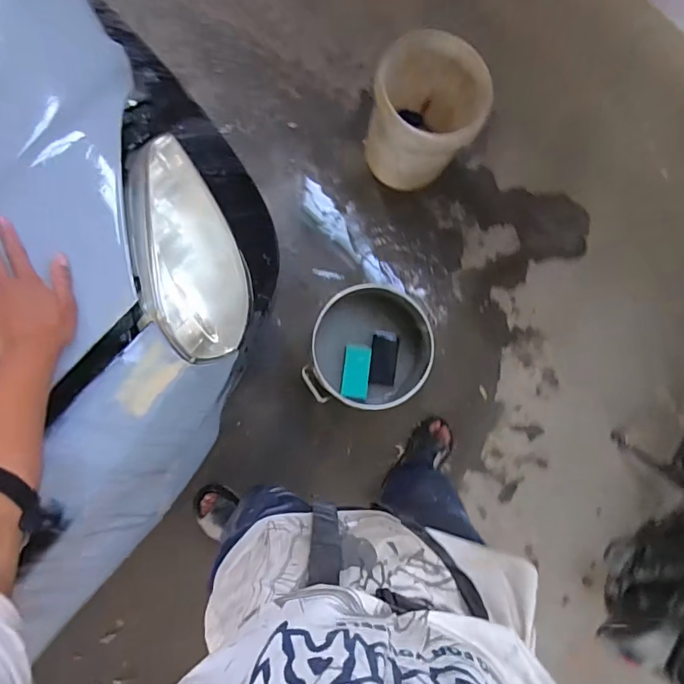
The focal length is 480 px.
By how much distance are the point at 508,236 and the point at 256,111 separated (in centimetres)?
92.1

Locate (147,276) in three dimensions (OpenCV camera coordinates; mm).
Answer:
(-280, -94, 685)

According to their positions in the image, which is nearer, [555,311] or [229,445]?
[229,445]

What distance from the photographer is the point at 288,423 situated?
1.45 meters

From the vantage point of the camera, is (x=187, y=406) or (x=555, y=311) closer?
(x=187, y=406)

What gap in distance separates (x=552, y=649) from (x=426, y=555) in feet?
4.12

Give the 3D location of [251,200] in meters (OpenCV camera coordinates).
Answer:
(-0.183, -0.286, 0.964)

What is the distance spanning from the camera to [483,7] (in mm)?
1845

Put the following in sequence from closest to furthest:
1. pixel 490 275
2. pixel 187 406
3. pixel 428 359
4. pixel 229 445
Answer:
pixel 187 406, pixel 428 359, pixel 229 445, pixel 490 275

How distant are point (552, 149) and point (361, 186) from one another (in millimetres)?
692

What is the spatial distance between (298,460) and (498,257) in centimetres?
92.8

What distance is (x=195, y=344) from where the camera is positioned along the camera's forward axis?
72.2 centimetres

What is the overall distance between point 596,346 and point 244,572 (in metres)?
1.50

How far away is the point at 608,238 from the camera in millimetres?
1608

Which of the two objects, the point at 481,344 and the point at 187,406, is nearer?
the point at 187,406

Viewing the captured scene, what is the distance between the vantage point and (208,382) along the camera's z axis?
2.628ft

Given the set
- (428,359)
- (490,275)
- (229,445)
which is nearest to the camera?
(428,359)

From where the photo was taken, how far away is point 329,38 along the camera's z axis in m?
1.56

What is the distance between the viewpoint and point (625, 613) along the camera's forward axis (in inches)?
49.46

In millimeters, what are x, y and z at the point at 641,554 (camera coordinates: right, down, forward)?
(790, 560, 1251)

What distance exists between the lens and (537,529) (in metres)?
1.49

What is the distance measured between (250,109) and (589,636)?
1.93 meters

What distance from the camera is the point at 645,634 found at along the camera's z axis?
1149 millimetres
